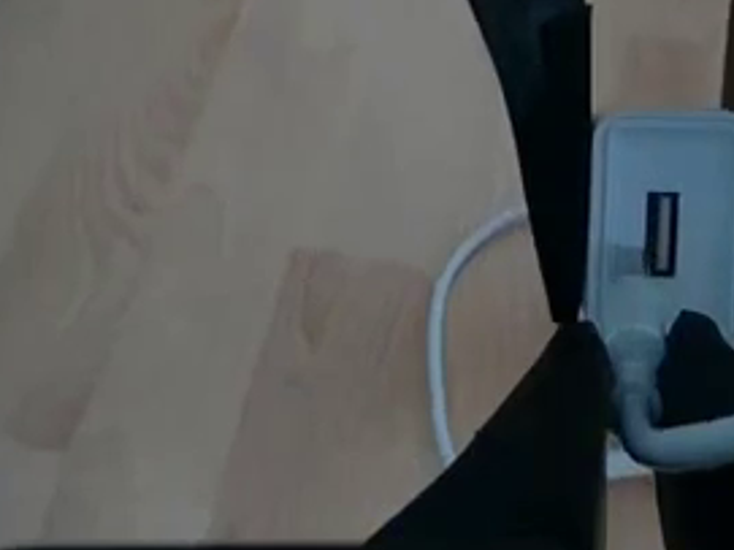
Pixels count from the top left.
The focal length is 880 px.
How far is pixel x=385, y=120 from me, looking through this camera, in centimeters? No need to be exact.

Roughly 27 cm

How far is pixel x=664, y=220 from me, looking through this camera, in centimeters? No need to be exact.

Roughly 12 cm

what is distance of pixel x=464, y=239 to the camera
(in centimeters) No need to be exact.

Roughly 25 cm

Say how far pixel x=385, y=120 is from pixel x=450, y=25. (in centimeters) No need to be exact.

Roughly 4 cm

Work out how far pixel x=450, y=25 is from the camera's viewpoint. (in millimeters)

Roughly 283 mm

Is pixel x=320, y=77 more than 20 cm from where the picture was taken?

Yes

